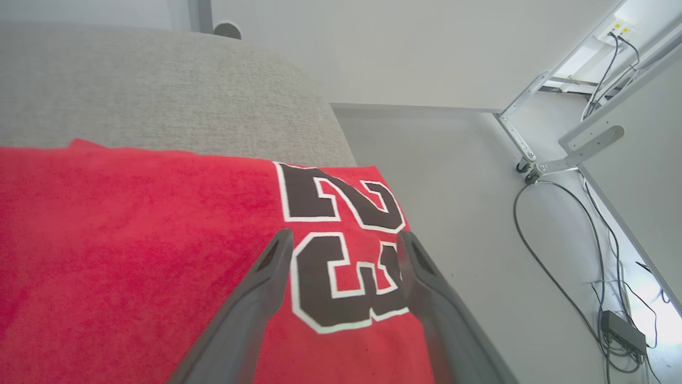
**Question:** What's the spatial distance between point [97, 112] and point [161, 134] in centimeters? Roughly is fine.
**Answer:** 5 cm.

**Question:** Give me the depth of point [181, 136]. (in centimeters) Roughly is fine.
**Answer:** 19 cm.

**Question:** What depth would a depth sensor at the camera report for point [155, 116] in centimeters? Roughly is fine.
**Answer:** 19 cm.

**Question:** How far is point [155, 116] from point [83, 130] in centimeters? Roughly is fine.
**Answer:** 4 cm.

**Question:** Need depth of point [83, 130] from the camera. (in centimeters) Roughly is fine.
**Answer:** 17 cm.

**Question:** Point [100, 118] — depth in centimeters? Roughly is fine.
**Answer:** 18 cm.

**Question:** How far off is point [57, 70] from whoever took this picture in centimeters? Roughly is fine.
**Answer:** 19 cm.

